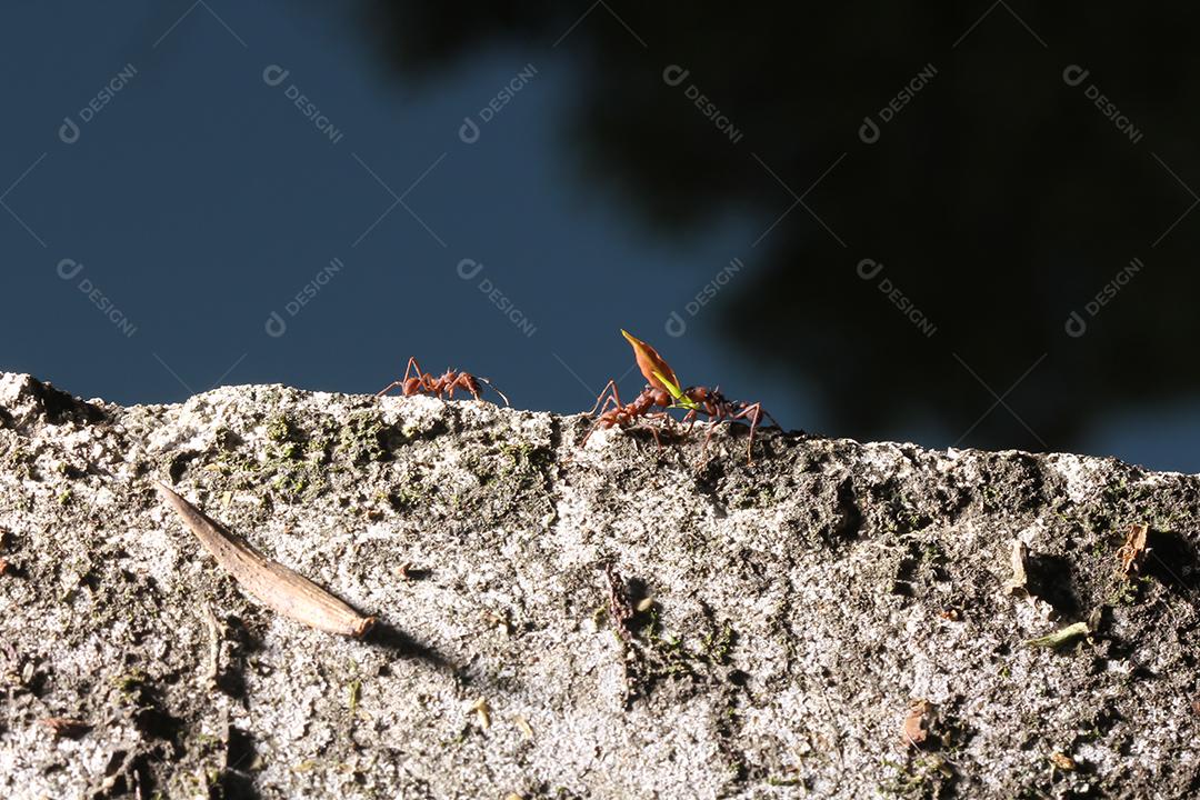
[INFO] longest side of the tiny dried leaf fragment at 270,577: 2.3 centimeters
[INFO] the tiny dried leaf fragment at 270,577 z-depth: 16.9 centimeters
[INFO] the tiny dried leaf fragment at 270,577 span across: 0.4 centimeters
